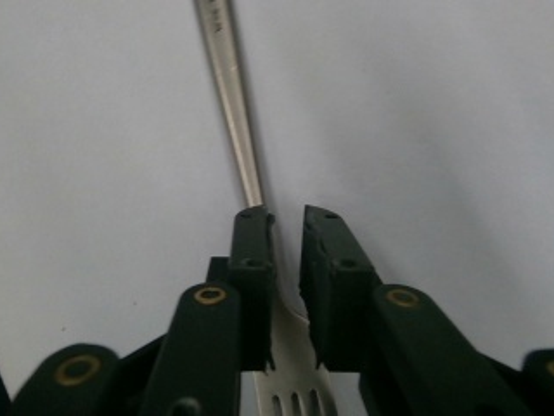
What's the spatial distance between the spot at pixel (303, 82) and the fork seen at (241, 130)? 2.6 cm
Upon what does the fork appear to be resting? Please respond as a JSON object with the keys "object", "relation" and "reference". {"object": "fork", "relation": "on", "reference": "pale surface"}
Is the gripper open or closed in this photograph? The gripper is open.
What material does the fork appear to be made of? Metal
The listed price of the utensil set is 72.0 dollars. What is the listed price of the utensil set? 72.0 dollars
